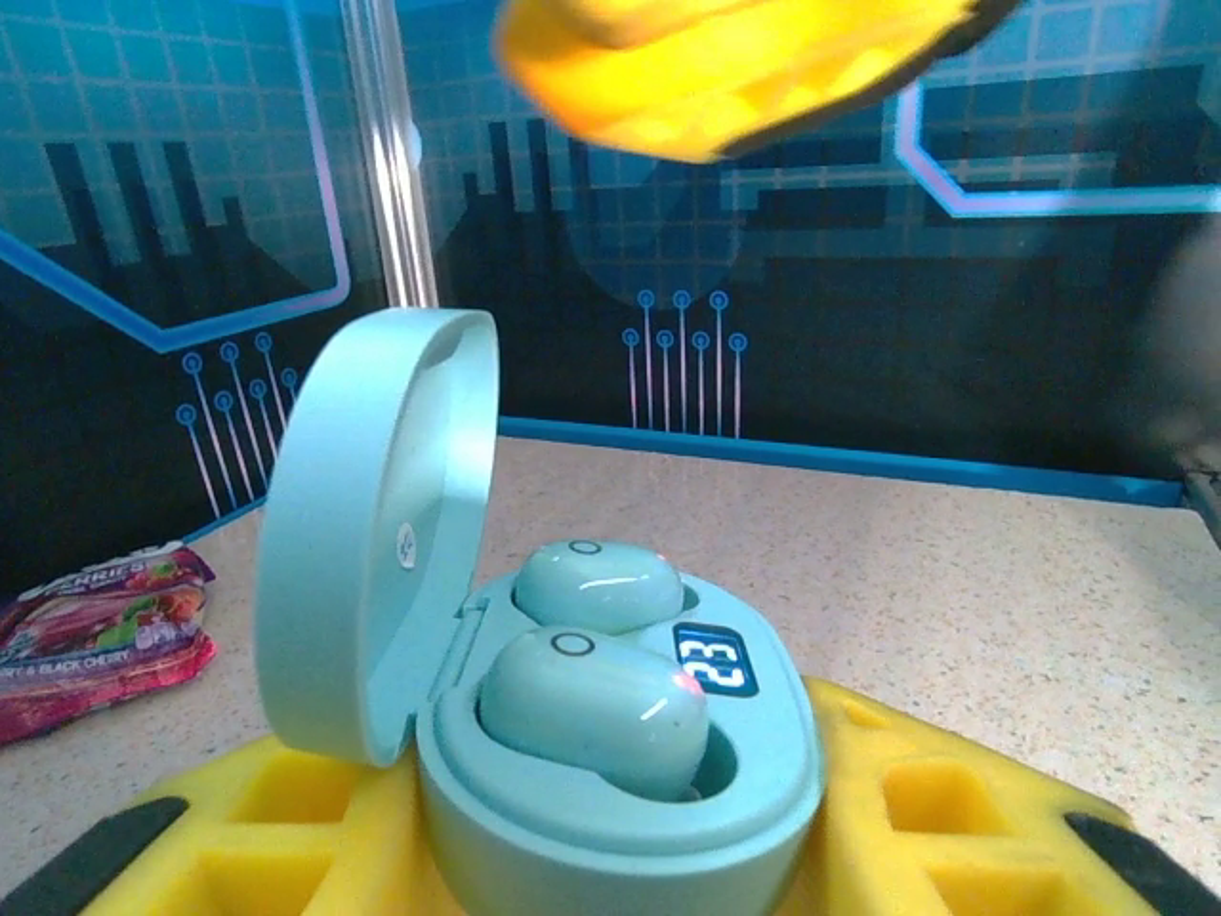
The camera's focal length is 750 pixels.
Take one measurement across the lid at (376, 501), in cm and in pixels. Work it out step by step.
Real size ≈ 3.8 cm
Opposite edges: (332, 755), (410, 309)
Apparent size = √((410 − 332)² + (755 − 309)²) = 453 px
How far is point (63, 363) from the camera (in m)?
0.53
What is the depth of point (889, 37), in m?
0.09
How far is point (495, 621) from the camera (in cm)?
8.5
